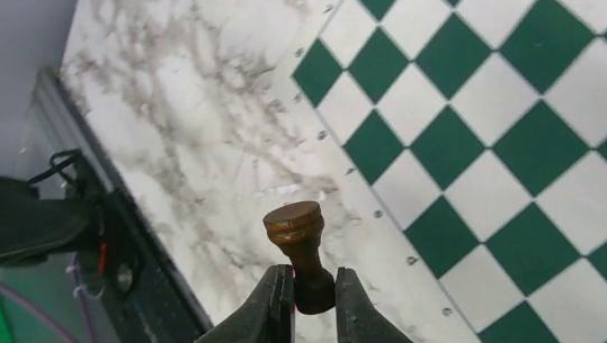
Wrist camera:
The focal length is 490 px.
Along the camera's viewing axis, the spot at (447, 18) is eleven inches out.
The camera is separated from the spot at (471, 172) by eleven inches.
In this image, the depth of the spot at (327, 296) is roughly six inches.
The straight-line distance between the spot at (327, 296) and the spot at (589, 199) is six inches.
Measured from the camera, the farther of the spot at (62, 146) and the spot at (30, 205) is the spot at (62, 146).
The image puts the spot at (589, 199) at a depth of nine inches.
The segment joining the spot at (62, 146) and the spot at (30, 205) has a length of twenty inches.
